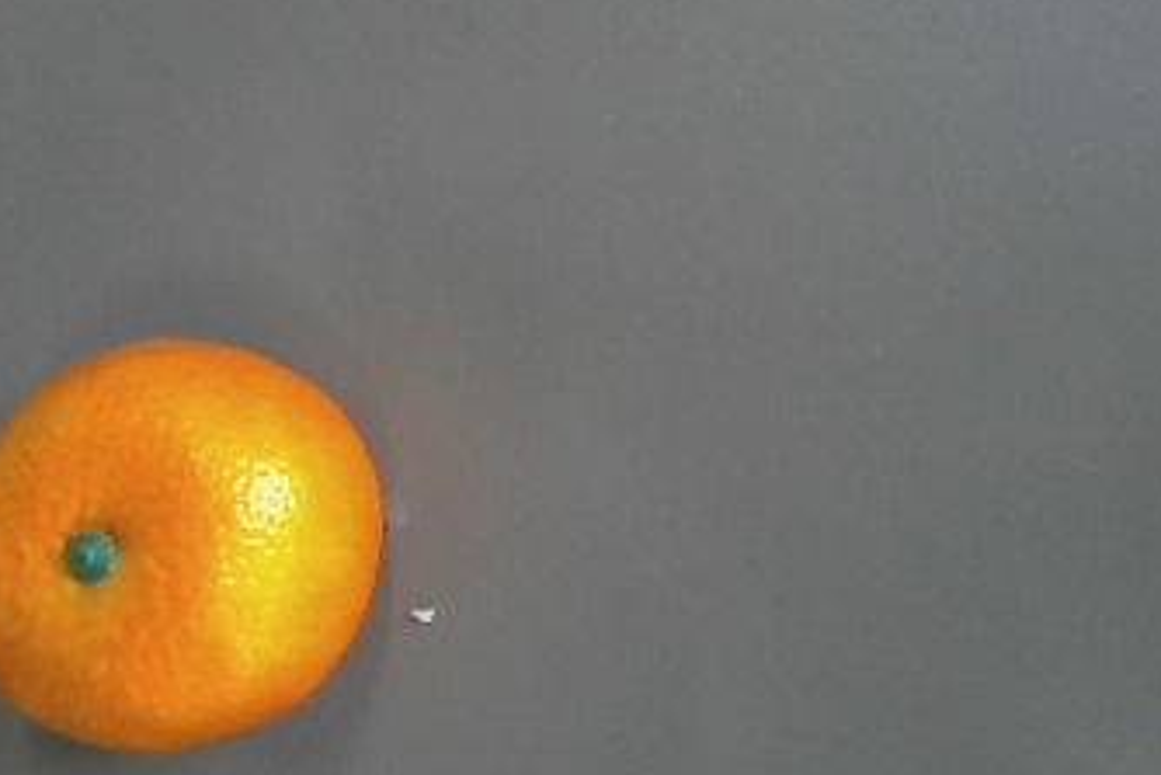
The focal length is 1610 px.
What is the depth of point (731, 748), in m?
0.31
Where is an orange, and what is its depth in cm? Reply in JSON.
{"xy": [161, 550], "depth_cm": 26.6}
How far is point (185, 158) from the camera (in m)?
0.33
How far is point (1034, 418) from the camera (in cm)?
31.2
